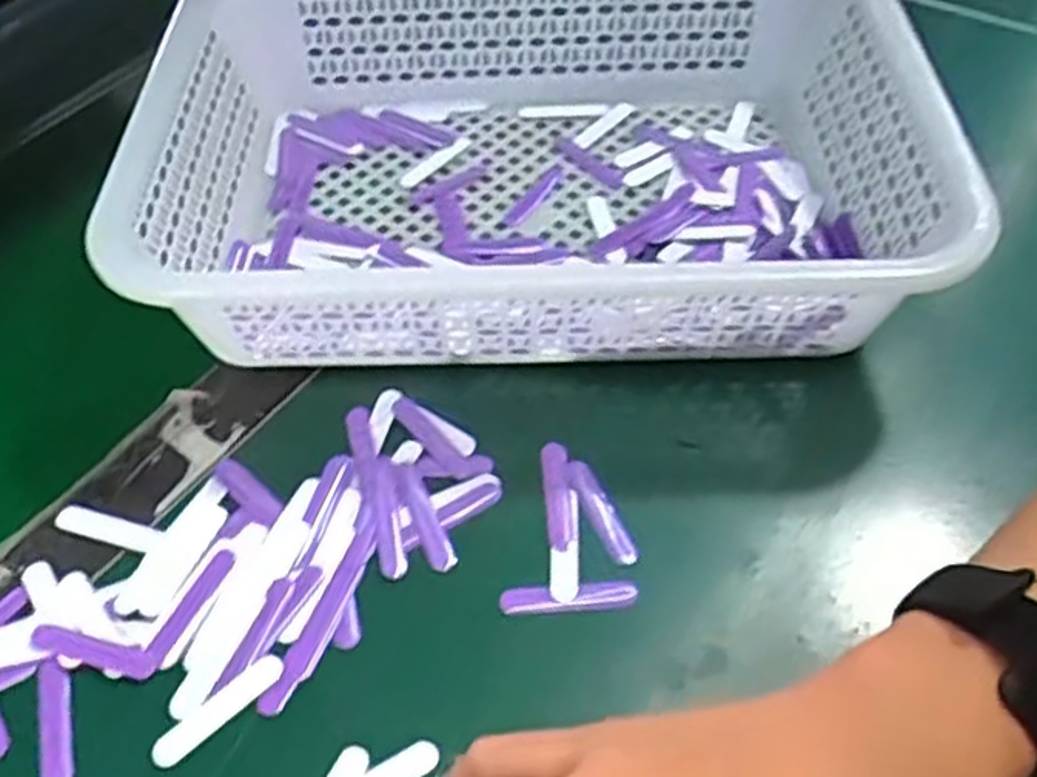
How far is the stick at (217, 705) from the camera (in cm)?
34.2
